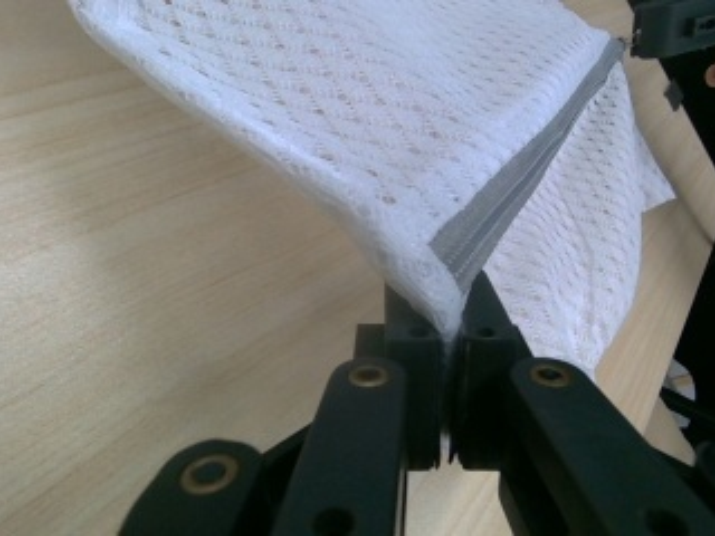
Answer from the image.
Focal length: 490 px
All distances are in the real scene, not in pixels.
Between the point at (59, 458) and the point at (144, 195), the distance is 0.06 metres.
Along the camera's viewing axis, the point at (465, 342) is 0.08 metres out.
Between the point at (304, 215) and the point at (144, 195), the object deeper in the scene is the point at (304, 215).
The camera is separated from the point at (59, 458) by 0.10 metres.
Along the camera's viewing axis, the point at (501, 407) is 0.08 metres out.
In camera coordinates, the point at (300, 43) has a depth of 0.16 metres.
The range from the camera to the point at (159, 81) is 0.12 metres.
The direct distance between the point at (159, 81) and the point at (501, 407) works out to 0.11 metres.
